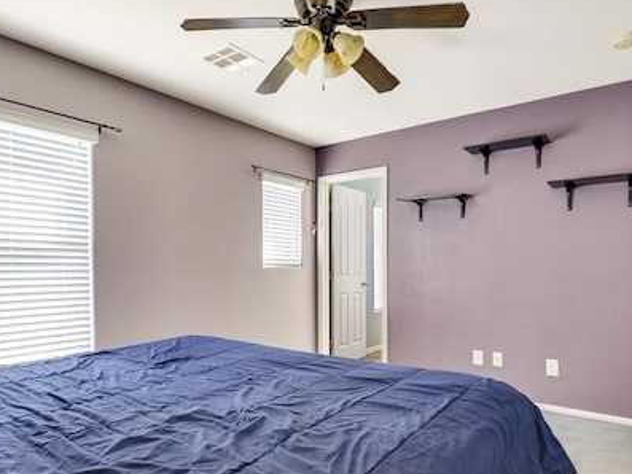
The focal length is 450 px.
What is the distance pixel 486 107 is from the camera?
386 cm

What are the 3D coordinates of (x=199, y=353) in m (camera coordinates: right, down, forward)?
(-0.58, 0.58, 2.19)

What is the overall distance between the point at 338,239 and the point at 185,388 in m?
3.68

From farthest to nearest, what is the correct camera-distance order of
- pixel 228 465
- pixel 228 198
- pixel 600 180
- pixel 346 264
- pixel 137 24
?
pixel 346 264 → pixel 228 198 → pixel 600 180 → pixel 137 24 → pixel 228 465

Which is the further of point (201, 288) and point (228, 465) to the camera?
point (201, 288)

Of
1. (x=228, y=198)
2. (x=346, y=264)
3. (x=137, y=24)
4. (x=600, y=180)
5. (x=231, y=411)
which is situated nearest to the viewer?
(x=231, y=411)

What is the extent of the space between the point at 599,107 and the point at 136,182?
11.4 ft

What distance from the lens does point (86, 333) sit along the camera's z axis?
9.77 feet

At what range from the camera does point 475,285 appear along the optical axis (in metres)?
3.92

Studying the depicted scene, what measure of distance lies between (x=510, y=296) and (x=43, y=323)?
3457 millimetres

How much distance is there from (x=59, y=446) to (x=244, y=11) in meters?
2.19

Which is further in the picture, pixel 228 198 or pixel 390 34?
pixel 228 198

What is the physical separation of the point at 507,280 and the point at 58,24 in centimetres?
360

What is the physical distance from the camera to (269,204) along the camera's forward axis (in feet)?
14.9

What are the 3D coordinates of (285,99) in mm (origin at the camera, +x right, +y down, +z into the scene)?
(-243, -1090, 3667)

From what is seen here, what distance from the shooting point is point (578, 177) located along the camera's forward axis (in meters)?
3.49

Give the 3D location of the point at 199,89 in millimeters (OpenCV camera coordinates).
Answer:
(-880, -1102, 3468)

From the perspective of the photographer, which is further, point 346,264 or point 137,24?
point 346,264

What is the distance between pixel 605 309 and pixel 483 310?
897 mm

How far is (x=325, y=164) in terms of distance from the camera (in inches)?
200

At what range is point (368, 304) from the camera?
5.99 metres

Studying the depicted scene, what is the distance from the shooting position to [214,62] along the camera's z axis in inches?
118

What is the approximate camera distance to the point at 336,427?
120 centimetres
